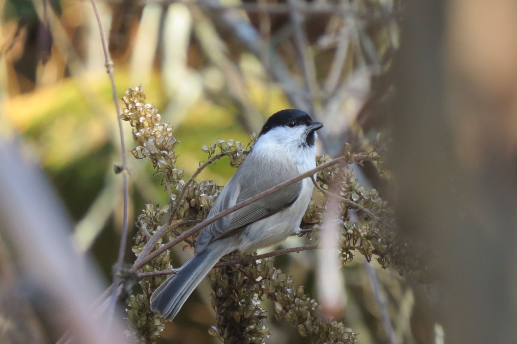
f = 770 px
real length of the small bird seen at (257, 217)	113 millimetres
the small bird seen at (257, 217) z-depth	346 millimetres
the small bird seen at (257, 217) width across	37 millimetres
